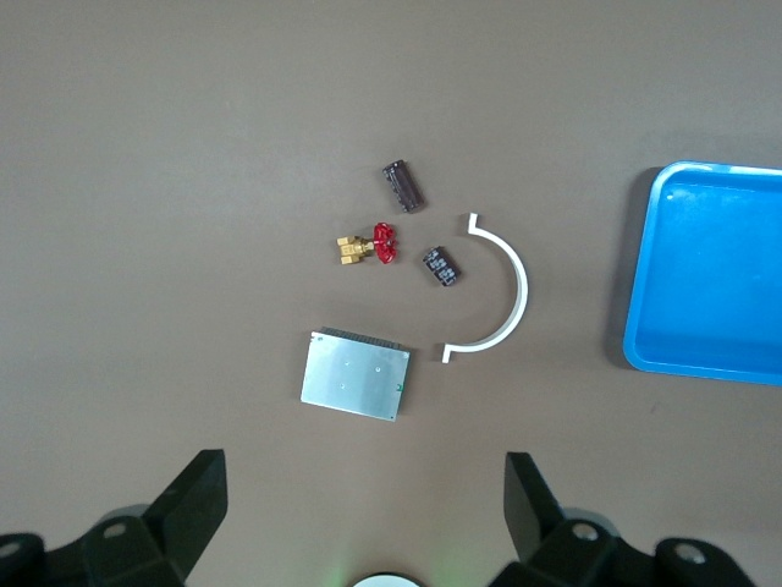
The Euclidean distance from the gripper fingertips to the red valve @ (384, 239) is 447 millimetres.
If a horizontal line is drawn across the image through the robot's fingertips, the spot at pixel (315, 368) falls above it.
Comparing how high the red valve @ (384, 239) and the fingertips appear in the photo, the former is higher.
